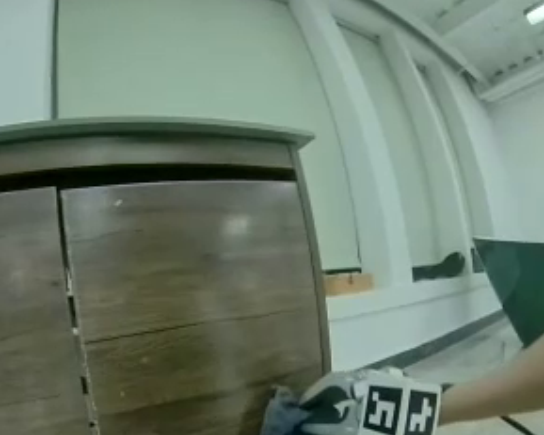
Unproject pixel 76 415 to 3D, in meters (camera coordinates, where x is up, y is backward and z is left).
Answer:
(-0.227, -0.219, 0.215)

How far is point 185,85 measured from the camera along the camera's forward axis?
1370 mm

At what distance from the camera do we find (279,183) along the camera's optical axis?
1.578ft

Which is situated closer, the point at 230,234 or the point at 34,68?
the point at 230,234

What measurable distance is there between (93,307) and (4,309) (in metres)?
0.110

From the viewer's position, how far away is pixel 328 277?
1.342 meters

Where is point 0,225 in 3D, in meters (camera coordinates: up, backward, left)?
(0.015, -0.238, 0.308)

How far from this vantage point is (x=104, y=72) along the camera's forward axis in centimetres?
118.4

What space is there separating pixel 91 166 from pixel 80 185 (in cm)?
2.9

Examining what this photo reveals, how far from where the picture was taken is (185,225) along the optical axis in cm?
37.1

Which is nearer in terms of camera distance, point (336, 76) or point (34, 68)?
point (34, 68)

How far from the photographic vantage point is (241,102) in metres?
1.506

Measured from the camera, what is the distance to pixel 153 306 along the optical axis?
0.316 meters

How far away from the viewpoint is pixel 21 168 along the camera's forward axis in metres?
0.270

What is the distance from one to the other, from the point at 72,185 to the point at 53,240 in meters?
0.077

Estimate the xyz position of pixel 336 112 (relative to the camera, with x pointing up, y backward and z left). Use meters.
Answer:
(0.612, -1.806, -0.387)

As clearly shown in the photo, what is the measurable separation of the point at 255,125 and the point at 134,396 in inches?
17.00

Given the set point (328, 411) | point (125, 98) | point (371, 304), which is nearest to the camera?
point (328, 411)

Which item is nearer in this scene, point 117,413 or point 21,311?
point 21,311

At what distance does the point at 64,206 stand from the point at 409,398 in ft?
1.469

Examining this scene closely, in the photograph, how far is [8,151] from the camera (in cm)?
26.7

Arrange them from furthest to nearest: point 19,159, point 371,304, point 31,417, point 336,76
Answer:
point 336,76, point 371,304, point 19,159, point 31,417

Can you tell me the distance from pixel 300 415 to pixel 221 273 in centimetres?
24.0
